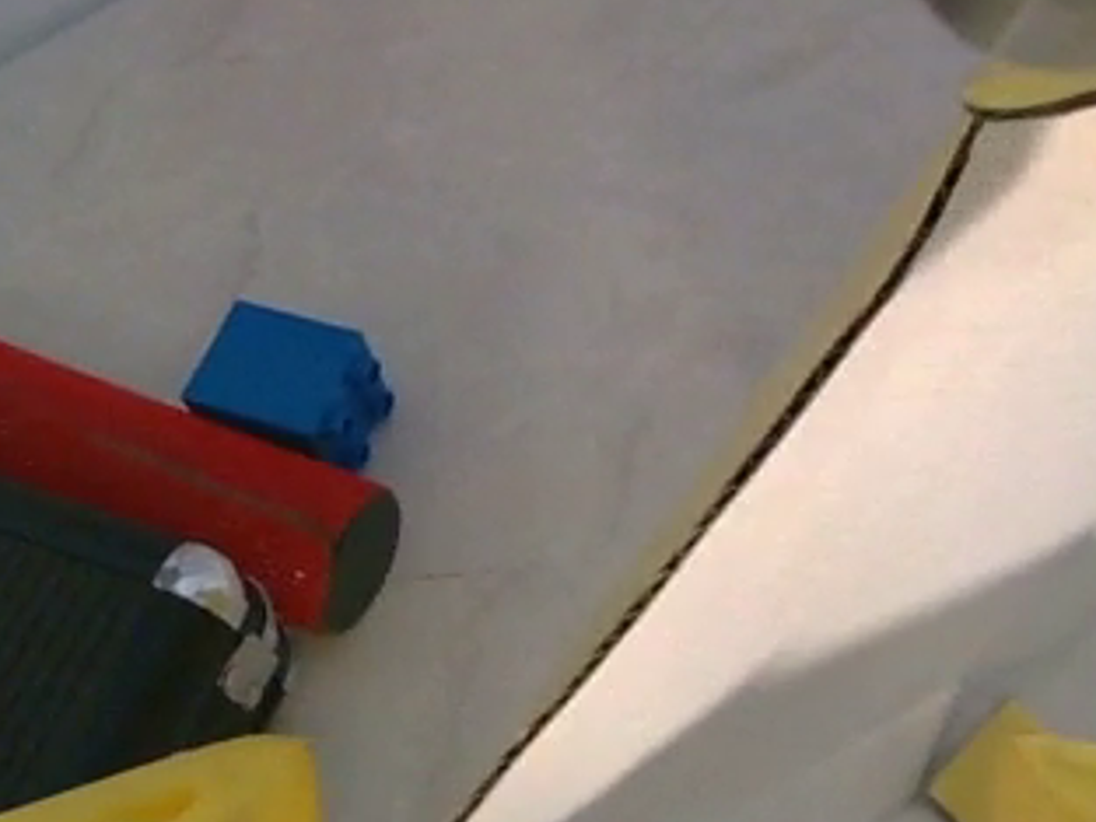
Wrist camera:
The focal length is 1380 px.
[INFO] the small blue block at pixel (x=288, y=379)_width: 3.3 cm
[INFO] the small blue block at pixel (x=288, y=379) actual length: 4.9 cm
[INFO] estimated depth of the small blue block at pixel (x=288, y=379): 35.1 cm
